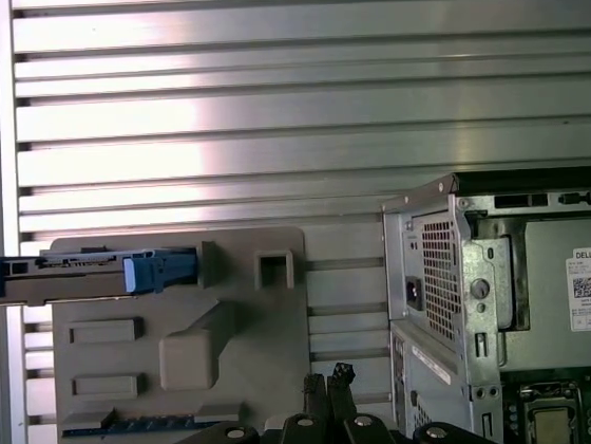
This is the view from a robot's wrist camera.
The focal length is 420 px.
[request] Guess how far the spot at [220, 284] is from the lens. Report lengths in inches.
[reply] 14.2 inches
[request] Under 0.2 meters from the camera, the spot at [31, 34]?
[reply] no
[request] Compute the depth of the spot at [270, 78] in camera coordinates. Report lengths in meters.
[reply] 0.374 meters
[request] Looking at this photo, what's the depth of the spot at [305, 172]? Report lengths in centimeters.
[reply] 37.1 centimeters
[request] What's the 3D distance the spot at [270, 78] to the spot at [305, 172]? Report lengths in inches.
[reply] 3.5 inches
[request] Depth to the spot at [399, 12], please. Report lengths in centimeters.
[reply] 37.7 centimeters
